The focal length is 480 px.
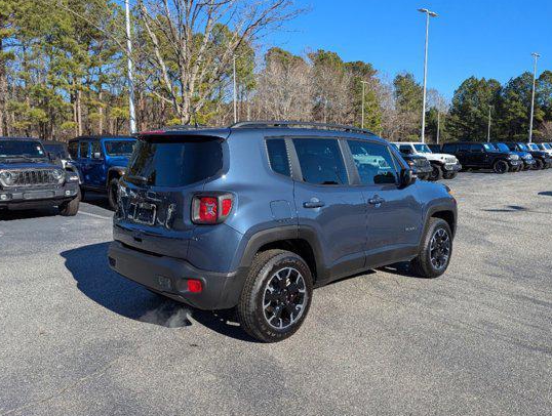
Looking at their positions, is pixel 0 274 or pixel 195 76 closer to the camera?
pixel 0 274

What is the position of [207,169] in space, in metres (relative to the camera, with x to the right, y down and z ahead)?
(-0.52, -0.30, 3.70)

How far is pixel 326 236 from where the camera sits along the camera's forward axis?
4.19 meters

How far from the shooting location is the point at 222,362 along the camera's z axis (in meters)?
3.61

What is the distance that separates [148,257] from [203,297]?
646mm

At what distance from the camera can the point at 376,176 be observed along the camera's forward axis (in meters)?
4.92

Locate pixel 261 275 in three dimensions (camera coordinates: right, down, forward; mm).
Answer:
(-115, 521, 3727)

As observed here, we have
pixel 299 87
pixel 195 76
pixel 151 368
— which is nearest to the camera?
pixel 151 368

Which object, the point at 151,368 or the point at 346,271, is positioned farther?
the point at 346,271

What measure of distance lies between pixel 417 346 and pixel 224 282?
165 cm

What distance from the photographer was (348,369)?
11.4 feet

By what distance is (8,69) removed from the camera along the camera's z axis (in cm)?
3622

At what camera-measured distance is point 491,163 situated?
26972mm

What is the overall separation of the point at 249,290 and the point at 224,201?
2.36 feet

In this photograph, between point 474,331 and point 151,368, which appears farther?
point 474,331

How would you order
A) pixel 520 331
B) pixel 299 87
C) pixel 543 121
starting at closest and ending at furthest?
pixel 520 331, pixel 299 87, pixel 543 121

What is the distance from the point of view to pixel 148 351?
3784 mm

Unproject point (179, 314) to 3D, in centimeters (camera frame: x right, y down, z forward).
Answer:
(-92, 101, 460)

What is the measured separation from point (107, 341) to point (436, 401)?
259 cm

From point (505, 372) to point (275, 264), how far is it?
1.84 meters

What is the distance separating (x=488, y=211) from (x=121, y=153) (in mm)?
9296

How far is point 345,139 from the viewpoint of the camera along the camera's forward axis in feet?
15.3

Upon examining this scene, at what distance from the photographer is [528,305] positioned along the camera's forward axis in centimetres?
485
